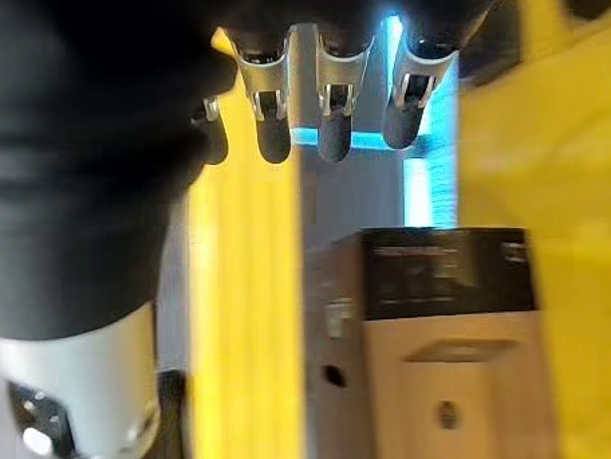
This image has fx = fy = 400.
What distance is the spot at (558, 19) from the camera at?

18.3 inches

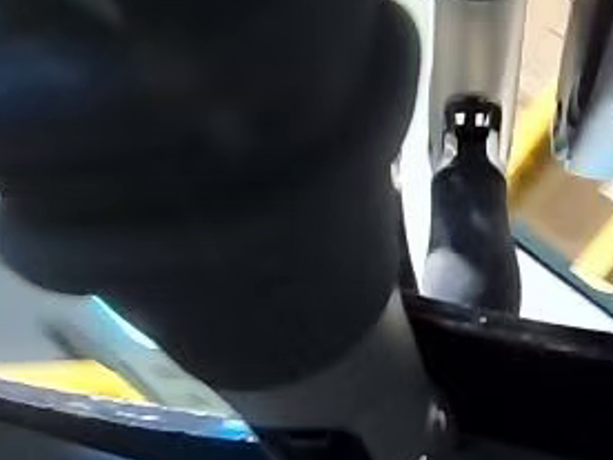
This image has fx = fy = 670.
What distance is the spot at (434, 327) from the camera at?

4.5 inches

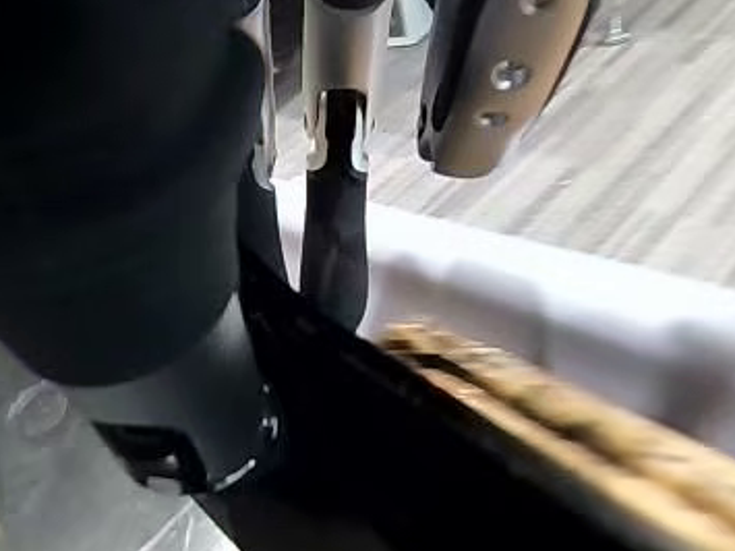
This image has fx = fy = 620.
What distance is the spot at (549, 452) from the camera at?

3.5 inches

